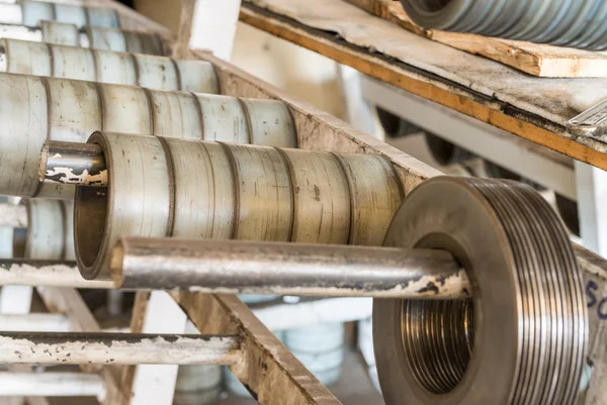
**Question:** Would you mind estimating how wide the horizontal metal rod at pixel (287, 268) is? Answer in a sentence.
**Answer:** The true width of the horizontal metal rod at pixel (287, 268) is 4.4 cm.

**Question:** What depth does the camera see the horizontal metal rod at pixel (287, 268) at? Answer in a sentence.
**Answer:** In this image, the depth of the horizontal metal rod at pixel (287, 268) is roughly 118.3 cm.

